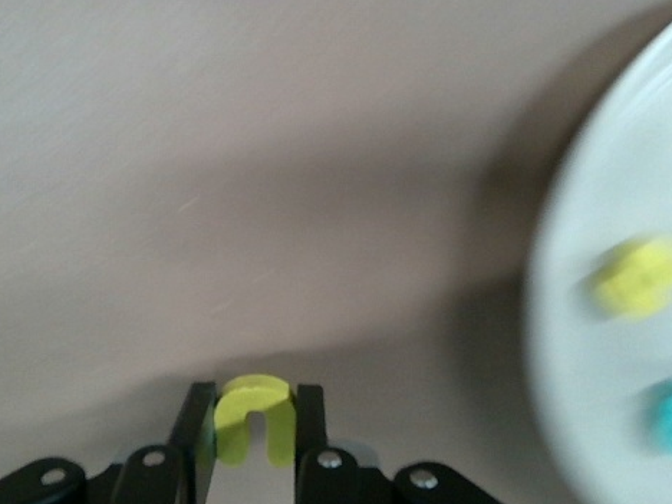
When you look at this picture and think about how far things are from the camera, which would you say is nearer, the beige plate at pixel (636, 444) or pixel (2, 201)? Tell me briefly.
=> Pixel (2, 201) is closer to the camera.
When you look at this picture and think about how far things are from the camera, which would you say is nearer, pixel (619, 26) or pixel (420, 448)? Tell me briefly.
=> Pixel (619, 26) is closer to the camera.
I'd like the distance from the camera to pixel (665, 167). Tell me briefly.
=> Maybe 179 millimeters.
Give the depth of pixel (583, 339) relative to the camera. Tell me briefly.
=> That's 187 millimeters.
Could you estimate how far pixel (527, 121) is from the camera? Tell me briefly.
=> Pixel (527, 121) sits about 175 millimeters away.
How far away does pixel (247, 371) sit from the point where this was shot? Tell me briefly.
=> It's roughly 185 millimeters from the lens.
